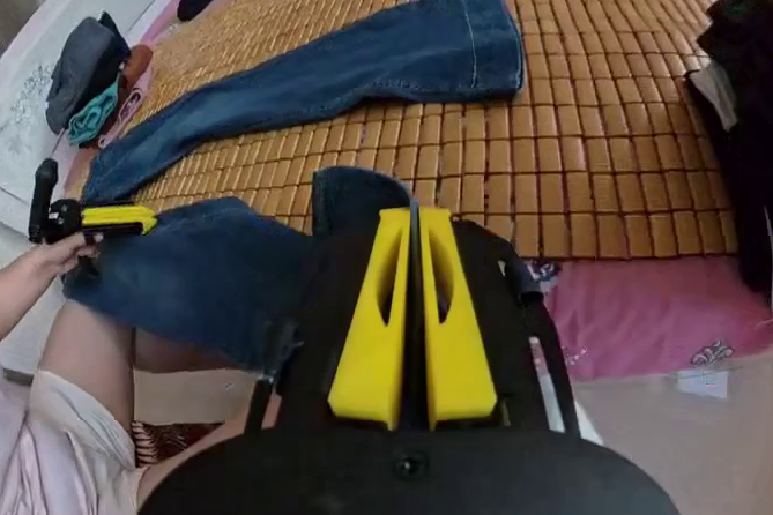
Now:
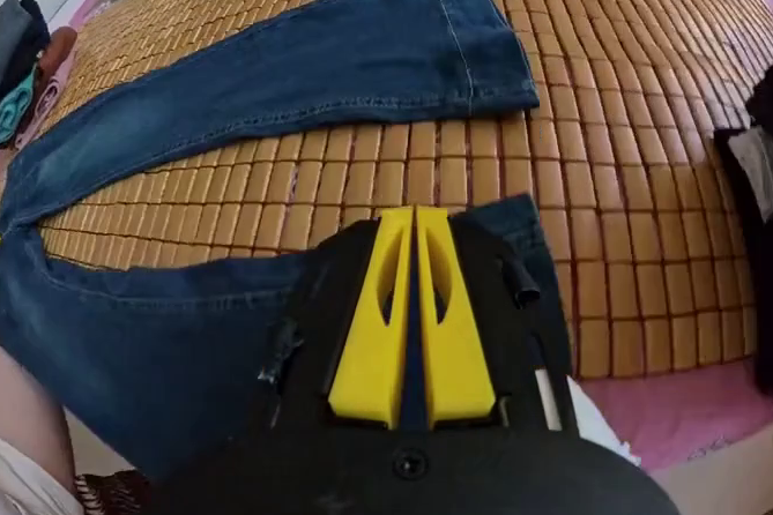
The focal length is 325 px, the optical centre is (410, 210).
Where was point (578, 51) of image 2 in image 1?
[571, 28]
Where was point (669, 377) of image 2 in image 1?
[652, 261]
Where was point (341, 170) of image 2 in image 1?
[394, 125]
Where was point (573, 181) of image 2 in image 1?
[563, 119]
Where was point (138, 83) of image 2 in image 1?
[223, 83]
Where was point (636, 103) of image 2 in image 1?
[616, 61]
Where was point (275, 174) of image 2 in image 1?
[346, 133]
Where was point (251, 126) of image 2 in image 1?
[321, 110]
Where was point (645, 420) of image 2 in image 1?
[632, 304]
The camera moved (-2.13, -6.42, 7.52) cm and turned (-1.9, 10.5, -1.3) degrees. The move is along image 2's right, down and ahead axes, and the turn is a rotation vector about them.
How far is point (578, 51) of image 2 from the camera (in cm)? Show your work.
In image 1: (571, 28)
Lens distortion: too large to triangulate
Estimated depth: about 23.1 cm
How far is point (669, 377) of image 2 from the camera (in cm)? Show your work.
In image 1: (652, 261)
Lens distortion: too large to triangulate
Estimated depth: about 13.7 cm
